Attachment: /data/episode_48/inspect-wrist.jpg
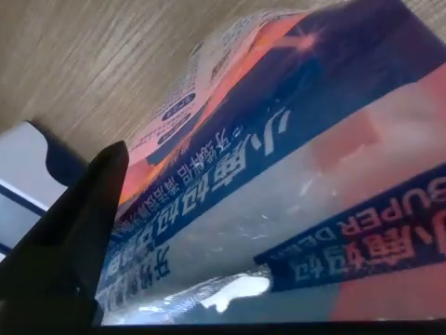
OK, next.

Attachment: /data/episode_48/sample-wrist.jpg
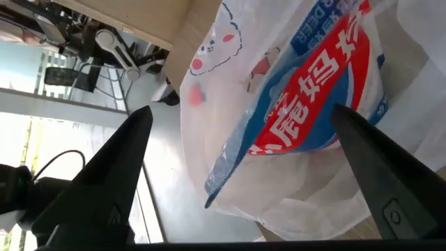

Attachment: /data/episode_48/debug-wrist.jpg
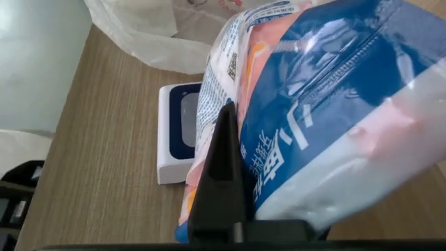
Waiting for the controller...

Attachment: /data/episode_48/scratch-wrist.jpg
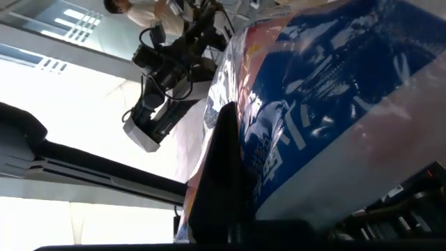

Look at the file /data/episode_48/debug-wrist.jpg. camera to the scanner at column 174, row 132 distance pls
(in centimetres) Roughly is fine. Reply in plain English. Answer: That's 24cm.
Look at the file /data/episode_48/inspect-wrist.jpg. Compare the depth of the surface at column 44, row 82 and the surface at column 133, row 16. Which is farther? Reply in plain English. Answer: The surface at column 44, row 82, by depth.
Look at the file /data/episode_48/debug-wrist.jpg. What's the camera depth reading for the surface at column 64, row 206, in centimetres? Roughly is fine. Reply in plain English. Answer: 23cm, roughly.
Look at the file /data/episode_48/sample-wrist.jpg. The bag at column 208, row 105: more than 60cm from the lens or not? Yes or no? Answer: no
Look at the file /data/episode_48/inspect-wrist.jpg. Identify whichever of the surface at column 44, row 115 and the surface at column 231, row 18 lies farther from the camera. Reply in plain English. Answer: My answer is the surface at column 44, row 115.
